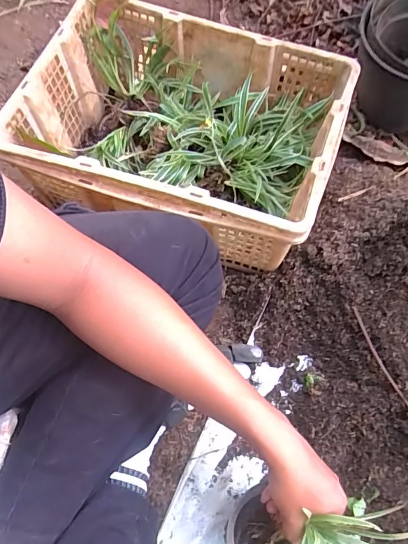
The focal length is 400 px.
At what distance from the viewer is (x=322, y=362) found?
631 mm

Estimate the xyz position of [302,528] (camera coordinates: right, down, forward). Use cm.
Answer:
(10.5, 27.3, 38.7)

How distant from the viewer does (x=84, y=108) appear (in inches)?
30.03

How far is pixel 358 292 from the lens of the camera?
2.027 feet

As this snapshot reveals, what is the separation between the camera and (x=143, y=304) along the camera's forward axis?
1.206 ft

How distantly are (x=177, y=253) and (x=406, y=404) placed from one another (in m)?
0.391

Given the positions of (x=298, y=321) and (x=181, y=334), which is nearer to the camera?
(x=181, y=334)

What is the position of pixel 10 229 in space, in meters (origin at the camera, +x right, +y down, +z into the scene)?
(-0.136, -0.027, 0.289)

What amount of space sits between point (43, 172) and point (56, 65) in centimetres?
20.3

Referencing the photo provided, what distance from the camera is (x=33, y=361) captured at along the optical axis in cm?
40.9

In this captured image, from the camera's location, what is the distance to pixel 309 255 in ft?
2.084

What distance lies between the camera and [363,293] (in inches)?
24.51

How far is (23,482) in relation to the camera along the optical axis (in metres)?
0.402

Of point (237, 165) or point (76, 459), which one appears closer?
point (76, 459)

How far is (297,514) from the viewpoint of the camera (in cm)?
37.5

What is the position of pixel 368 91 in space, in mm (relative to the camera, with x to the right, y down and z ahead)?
(317, -336, 806)

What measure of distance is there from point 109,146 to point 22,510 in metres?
0.589

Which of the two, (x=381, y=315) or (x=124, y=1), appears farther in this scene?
(x=124, y=1)

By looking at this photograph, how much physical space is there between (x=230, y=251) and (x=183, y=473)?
13.88 inches

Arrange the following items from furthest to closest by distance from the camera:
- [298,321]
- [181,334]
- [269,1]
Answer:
[269,1] > [298,321] > [181,334]

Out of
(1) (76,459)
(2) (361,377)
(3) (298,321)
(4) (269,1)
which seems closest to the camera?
(1) (76,459)

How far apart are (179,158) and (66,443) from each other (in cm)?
47.1

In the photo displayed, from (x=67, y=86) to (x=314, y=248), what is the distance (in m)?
0.492
